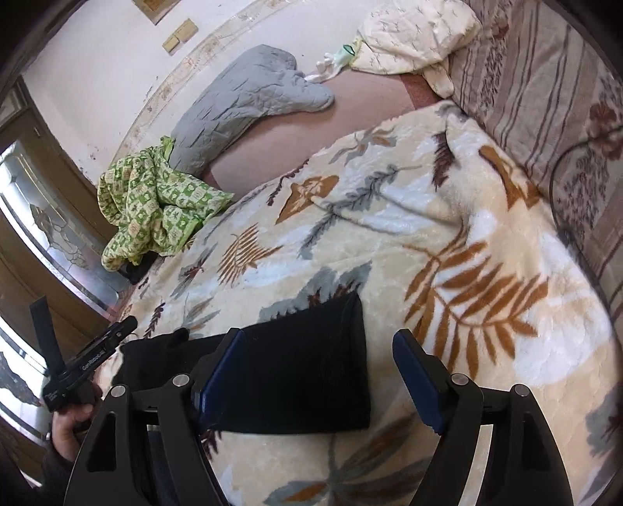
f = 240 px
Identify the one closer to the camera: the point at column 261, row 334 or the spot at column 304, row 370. spot at column 304, row 370
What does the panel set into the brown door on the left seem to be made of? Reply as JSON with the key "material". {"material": "glass"}
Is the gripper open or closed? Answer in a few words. It is open.
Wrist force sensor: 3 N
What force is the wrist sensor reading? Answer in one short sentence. The wrist force sensor reads 3 N.
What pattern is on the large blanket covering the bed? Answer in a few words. Leaves in brown and grey
